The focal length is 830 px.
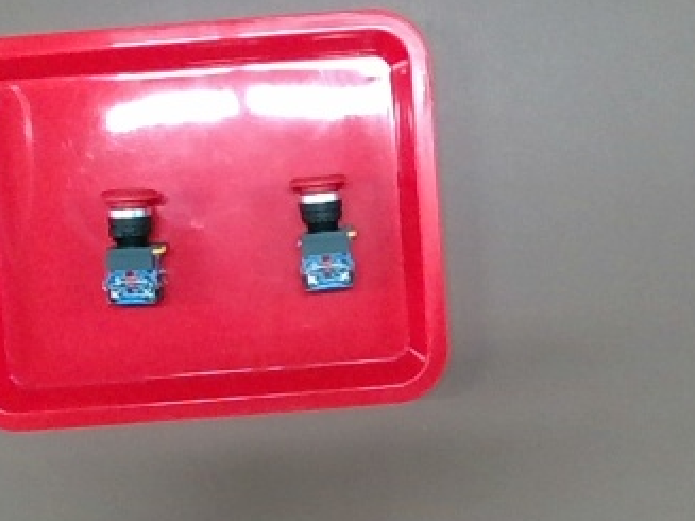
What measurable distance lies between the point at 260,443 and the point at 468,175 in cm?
24.1

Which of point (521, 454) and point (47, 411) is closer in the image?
point (47, 411)

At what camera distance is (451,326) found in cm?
59.0

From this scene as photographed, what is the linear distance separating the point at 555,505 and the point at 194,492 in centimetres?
26.3

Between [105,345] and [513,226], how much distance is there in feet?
0.986

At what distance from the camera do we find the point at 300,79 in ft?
1.870

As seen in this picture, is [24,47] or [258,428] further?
[258,428]

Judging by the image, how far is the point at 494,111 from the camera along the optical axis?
1.899 ft

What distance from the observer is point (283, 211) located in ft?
1.892

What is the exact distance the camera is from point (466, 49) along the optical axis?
1.885ft

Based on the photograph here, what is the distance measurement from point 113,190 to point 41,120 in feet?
0.236

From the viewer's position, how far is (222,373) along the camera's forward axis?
0.582 meters

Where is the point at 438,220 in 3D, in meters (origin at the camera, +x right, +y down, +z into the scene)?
(0.061, -0.027, 0.554)

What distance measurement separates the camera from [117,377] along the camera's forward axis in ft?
1.903

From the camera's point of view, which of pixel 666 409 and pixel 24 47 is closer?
pixel 24 47

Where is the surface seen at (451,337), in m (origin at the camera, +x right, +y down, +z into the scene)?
(0.074, 0.055, 0.590)

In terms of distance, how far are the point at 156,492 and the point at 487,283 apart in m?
0.281

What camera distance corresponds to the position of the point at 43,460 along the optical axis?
58.4 centimetres

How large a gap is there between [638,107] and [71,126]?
1.300ft

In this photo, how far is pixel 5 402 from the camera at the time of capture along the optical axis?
55.6 centimetres

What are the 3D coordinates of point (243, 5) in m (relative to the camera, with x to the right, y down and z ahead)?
(-0.072, -0.175, 0.565)
